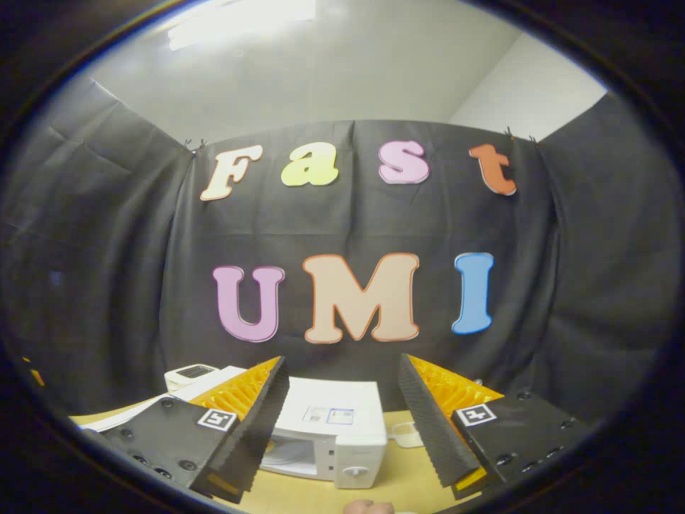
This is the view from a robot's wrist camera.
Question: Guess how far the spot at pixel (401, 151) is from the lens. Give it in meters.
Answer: 0.813 m

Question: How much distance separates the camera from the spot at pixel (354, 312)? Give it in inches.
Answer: 27.7 in

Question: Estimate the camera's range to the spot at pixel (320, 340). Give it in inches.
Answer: 27.3 in

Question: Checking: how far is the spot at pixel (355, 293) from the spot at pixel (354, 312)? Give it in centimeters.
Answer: 7.0 cm

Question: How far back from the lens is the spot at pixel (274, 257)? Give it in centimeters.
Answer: 75.5 cm

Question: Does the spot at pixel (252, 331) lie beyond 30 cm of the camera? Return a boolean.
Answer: true

